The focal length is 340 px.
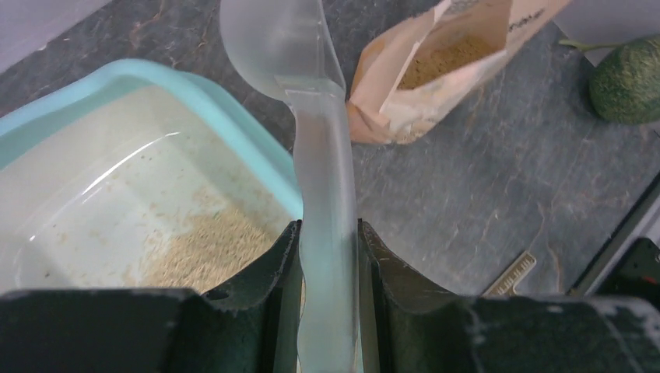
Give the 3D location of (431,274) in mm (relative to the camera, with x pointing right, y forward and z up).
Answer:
(128, 446, -116)

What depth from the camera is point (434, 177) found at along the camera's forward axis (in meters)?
0.464

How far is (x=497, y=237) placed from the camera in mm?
469

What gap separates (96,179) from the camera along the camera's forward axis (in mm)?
386

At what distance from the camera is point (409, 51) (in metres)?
0.250

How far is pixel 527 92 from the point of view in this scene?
507mm

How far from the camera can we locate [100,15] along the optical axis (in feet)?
1.361

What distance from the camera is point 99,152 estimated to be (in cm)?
37.1

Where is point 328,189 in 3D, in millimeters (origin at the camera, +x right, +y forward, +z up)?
(-3, 134, -1)

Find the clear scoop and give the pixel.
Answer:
(316, 148)

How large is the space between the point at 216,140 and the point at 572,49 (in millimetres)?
562

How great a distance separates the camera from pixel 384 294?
0.240 ft

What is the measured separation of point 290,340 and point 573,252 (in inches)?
21.13

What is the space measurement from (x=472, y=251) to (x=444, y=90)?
0.273 metres

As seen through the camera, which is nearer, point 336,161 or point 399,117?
point 336,161

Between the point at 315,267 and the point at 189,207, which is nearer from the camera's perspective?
the point at 315,267

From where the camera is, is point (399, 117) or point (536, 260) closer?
point (399, 117)

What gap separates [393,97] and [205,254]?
27.8 centimetres
